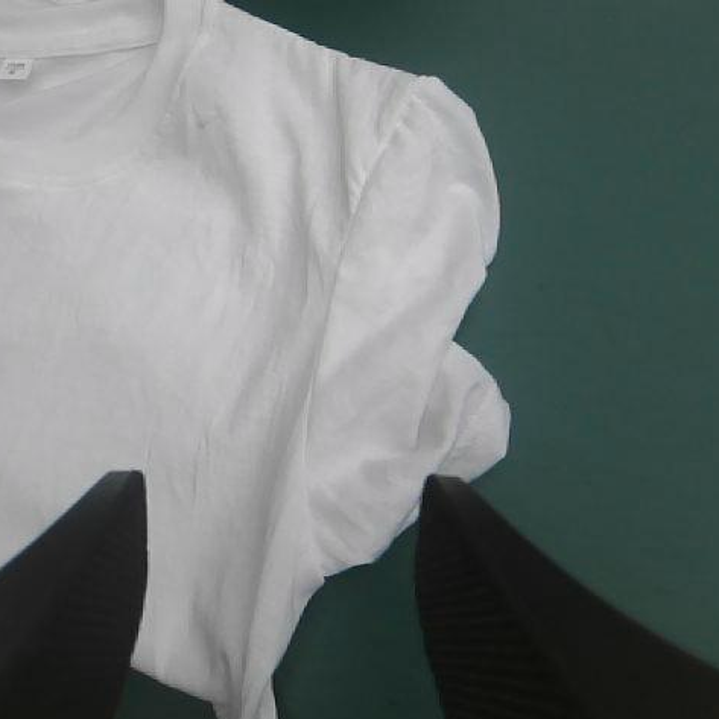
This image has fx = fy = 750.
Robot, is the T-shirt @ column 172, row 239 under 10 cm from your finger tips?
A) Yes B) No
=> B
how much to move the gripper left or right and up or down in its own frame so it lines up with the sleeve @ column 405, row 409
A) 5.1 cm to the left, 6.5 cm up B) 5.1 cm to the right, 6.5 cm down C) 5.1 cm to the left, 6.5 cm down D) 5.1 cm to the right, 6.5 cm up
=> B
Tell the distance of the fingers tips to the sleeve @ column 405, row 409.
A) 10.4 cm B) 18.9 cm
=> B
